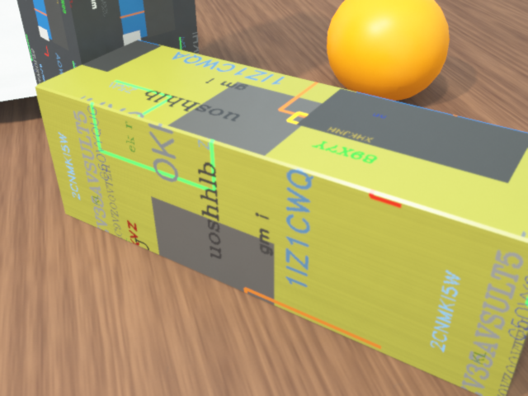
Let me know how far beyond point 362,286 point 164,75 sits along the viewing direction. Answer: around 0.054 meters
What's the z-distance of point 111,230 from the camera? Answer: around 0.283 meters
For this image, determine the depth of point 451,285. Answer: around 0.191 meters
